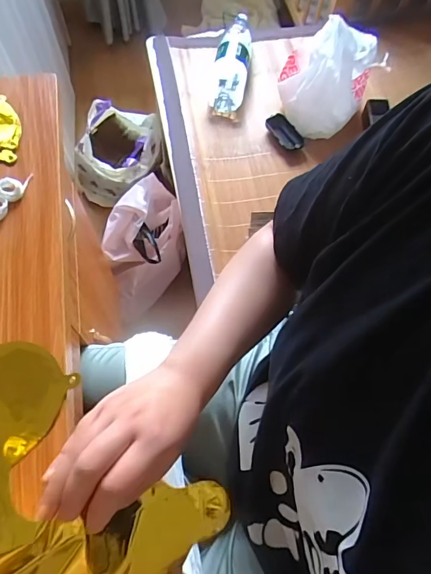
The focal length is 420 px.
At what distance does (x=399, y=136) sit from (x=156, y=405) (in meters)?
0.256

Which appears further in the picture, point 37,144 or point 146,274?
point 146,274

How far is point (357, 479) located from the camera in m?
0.280

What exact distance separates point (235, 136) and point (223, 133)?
0.031 meters

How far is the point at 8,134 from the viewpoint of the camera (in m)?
0.533

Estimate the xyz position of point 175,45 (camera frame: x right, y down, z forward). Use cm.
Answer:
(-10.4, -63.3, 108.7)

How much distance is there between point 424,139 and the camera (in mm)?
259

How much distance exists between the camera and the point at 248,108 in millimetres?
1029

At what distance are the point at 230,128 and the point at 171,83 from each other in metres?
0.188

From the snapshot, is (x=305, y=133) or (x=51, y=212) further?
(x=305, y=133)

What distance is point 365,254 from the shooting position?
284mm

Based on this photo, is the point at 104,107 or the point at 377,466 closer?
the point at 377,466

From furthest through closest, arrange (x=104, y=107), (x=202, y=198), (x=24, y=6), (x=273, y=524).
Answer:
(x=104, y=107), (x=24, y=6), (x=202, y=198), (x=273, y=524)

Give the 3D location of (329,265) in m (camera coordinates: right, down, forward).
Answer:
(0.088, -0.017, 0.320)

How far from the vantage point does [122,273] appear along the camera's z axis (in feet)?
3.749

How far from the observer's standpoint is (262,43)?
43.00 inches

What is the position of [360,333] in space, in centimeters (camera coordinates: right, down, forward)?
(9.6, 3.1, 27.6)

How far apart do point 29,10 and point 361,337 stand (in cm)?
119.9

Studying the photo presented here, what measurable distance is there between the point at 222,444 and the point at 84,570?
307 millimetres

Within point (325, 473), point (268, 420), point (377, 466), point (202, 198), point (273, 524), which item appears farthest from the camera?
point (202, 198)

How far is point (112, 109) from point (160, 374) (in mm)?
1090

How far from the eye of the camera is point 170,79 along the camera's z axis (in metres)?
1.042

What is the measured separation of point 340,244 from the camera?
311 mm
